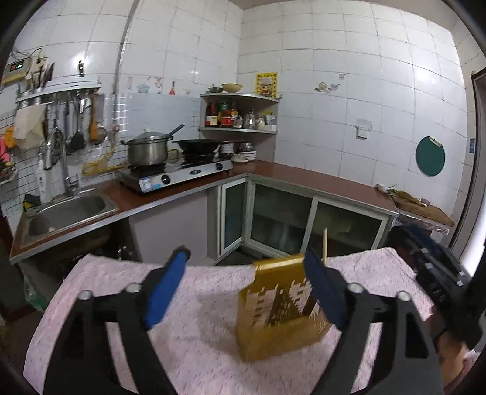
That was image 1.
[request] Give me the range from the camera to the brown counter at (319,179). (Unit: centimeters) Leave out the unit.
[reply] 137.2
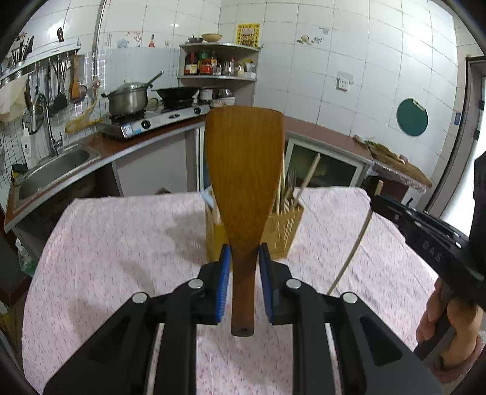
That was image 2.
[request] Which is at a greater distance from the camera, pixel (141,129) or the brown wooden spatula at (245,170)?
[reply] pixel (141,129)
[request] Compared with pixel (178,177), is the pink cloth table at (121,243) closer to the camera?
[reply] yes
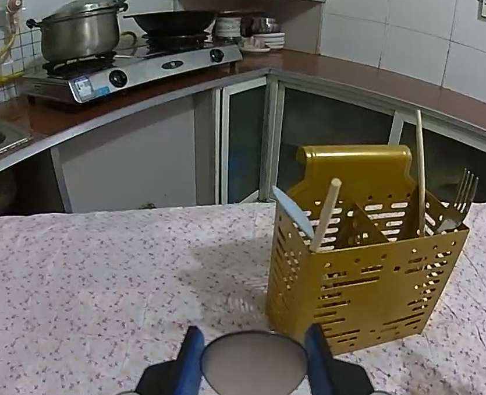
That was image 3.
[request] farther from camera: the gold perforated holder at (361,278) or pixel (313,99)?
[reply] pixel (313,99)
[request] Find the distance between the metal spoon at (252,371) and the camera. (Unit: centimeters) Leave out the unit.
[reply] 11.0
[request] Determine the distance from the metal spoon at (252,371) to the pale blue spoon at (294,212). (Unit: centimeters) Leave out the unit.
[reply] 16.3
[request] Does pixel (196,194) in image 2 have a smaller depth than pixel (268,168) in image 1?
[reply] yes
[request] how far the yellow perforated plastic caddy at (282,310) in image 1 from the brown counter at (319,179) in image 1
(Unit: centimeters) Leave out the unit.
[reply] 127.1
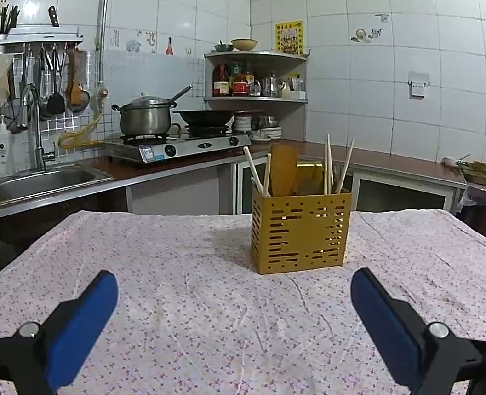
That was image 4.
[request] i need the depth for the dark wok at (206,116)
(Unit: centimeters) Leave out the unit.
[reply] 146.3
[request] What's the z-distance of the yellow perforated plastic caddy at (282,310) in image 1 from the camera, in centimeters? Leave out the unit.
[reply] 26.6
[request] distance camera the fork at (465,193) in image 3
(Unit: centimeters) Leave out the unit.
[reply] 26.3
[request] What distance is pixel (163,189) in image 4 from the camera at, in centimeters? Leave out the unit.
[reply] 118.9
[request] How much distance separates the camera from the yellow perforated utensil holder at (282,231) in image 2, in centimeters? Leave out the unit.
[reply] 30.9
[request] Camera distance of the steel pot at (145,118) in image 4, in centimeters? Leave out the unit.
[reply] 116.6
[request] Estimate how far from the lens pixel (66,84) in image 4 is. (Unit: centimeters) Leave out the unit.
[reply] 111.0
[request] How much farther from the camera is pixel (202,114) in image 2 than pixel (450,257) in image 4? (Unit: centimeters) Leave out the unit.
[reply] 73.1
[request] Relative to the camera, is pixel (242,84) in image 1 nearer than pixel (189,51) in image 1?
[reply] no
